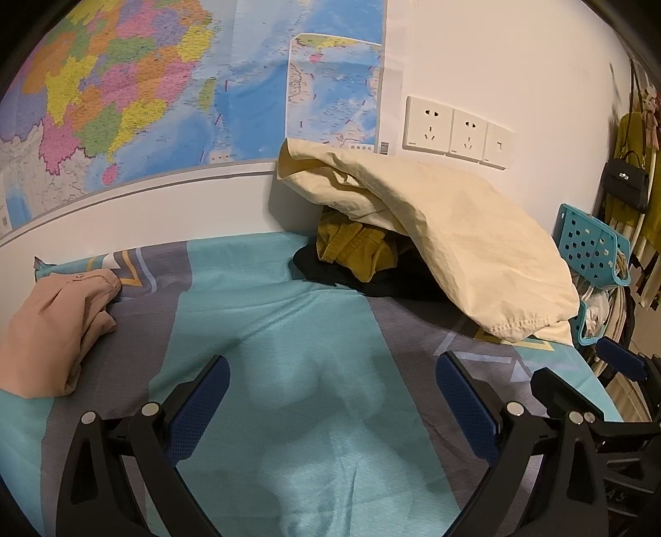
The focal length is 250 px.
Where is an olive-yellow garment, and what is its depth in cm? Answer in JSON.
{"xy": [366, 248], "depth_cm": 29.2}
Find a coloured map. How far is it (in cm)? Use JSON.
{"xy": [253, 81], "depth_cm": 24.0}
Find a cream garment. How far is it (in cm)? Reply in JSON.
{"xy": [490, 256], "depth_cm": 27.0}
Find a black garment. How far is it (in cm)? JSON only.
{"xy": [412, 280], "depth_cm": 32.7}
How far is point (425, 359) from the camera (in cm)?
25.4
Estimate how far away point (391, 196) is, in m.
0.249
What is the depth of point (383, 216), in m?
0.276
